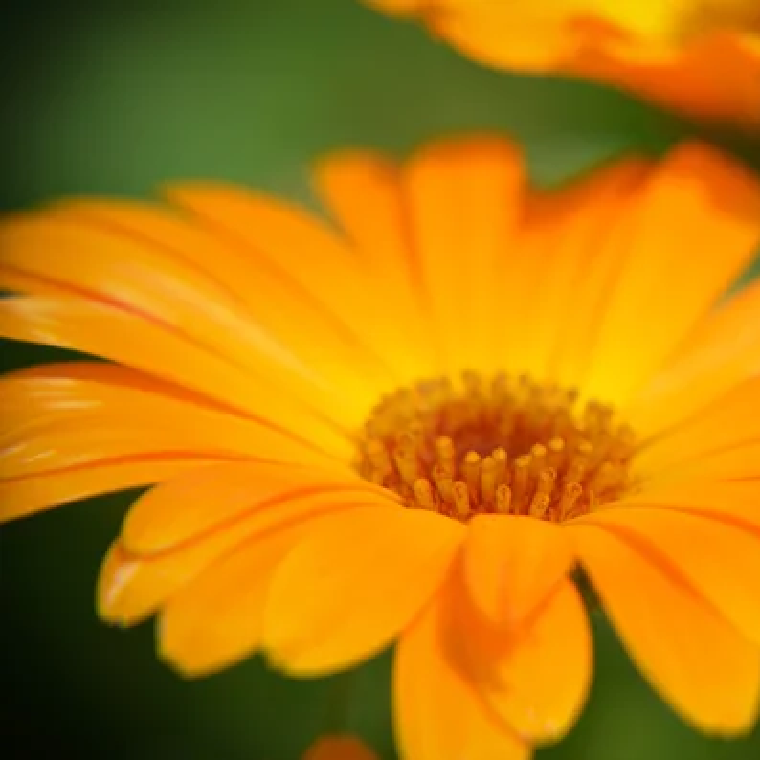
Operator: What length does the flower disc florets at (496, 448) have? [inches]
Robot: 0.6 inches
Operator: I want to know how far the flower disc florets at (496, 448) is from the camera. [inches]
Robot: 5.6 inches
